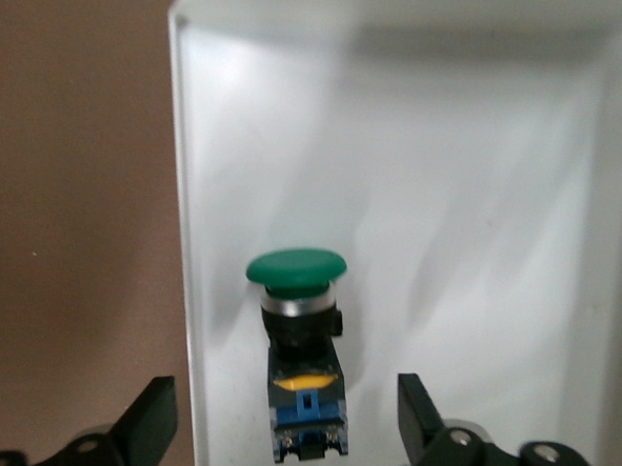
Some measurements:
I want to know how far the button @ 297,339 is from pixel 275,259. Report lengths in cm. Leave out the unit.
4.7
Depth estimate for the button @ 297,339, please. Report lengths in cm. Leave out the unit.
21.1
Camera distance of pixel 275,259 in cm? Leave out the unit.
23.3
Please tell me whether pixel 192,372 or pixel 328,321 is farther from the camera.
pixel 192,372
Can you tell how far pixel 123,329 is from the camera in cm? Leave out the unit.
25.3
